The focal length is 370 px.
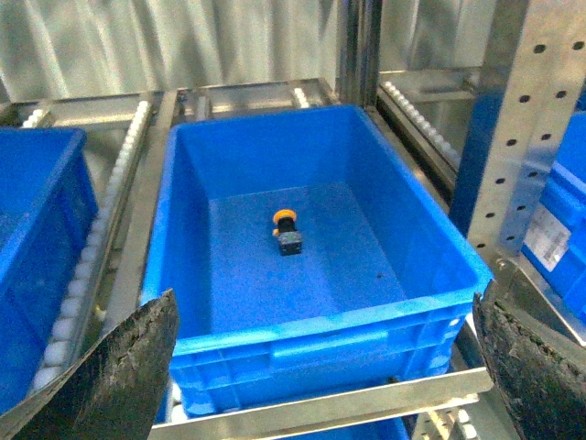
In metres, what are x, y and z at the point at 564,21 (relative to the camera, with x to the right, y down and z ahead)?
(0.232, -0.174, 0.310)

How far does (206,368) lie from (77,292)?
0.307 m

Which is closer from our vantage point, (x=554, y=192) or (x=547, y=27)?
(x=547, y=27)

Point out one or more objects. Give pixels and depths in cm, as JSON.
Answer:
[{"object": "perforated steel post", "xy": [513, 120], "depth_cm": 36.6}]

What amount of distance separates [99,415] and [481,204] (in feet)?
1.465

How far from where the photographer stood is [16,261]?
15.88 inches

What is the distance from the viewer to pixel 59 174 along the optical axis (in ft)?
1.754

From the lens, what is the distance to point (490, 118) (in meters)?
0.376

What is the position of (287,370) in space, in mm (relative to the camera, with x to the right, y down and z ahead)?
(-6, 142, 354)

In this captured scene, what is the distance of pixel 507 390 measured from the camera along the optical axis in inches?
3.42

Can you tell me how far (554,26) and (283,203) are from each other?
0.475 meters

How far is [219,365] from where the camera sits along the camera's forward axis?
336 millimetres

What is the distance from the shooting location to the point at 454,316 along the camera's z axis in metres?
0.339

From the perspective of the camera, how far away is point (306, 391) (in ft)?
1.268

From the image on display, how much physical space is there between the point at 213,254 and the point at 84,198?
25.8cm

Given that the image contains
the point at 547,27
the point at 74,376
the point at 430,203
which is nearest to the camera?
the point at 74,376

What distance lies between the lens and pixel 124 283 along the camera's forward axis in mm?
537

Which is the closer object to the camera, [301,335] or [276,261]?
[301,335]
